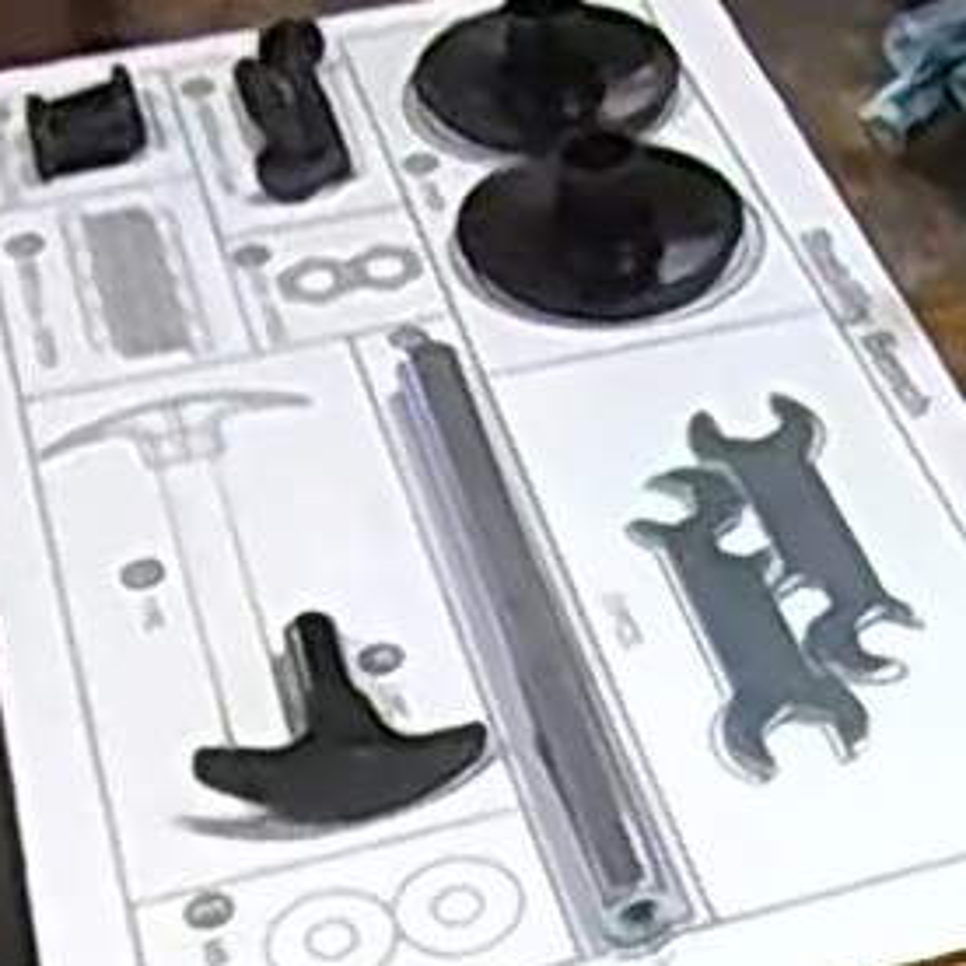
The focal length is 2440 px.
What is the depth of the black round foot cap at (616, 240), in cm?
61.0
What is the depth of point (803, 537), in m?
0.54
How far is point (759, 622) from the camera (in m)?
0.53
